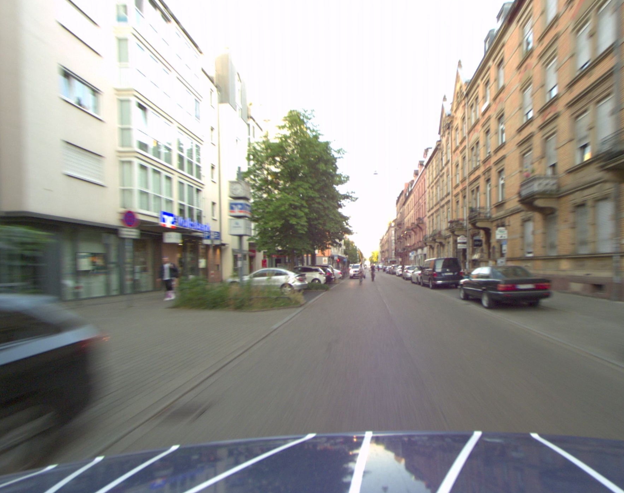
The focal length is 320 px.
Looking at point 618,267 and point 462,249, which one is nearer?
point 618,267

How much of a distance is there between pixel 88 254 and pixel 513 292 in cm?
1642

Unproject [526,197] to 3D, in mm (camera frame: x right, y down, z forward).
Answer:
(10254, -2366, 13949)

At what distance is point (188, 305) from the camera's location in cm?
1175

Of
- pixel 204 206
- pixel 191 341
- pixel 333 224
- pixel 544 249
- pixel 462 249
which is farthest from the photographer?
pixel 462 249

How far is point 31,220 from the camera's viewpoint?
40.5 feet

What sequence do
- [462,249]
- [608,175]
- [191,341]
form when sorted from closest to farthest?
[191,341]
[608,175]
[462,249]

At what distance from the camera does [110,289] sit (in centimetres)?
1621

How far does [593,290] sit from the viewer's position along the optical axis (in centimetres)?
1034

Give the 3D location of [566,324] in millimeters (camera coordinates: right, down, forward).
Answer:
(6534, 1985, 7103)

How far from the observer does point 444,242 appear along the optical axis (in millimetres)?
33657

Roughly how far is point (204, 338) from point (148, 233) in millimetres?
12325

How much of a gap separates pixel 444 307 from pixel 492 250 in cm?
1216

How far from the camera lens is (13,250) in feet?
23.3

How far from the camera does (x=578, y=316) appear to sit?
25.7 ft

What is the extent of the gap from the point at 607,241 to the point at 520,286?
5.03 meters

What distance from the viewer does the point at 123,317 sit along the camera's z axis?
436 inches

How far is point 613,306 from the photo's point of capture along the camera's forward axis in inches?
348

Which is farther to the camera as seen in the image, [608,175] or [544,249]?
[544,249]

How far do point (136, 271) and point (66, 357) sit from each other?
50.6 feet

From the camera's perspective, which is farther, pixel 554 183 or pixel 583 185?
pixel 554 183

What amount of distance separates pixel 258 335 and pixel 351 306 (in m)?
5.50

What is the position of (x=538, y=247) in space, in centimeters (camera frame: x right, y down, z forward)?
(1148, 1, 1448)
